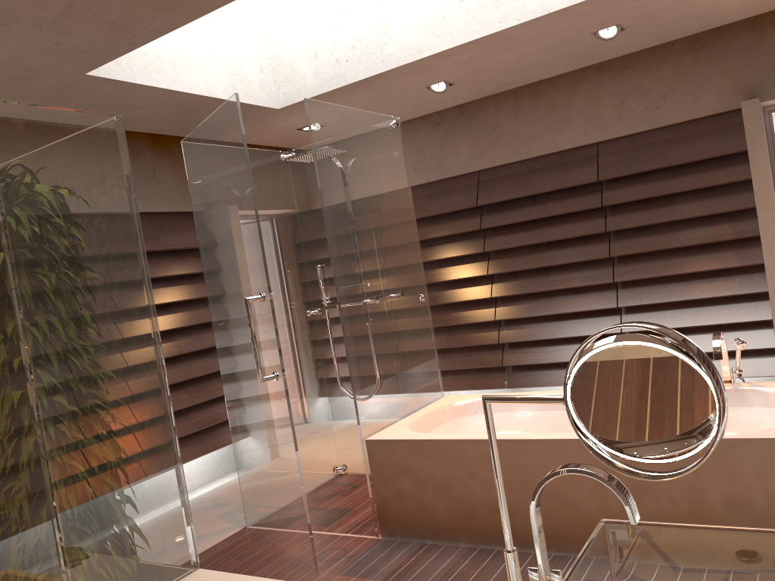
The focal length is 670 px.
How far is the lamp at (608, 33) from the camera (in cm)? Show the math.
Endpoints: (596, 37), (623, 28)
Physical size ≈ 17.3 cm
Apparent size = √((623 - 596)² + (37 - 28)²) = 28 px
Distance from the camera = focal length · physical size / apparent size = 670 · 17.3 / 28 = 414.0 cm
